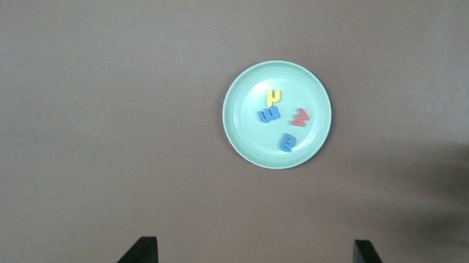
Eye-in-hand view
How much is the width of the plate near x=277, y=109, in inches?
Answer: 7.9 in.
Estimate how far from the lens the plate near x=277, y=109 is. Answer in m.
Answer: 0.630 m.
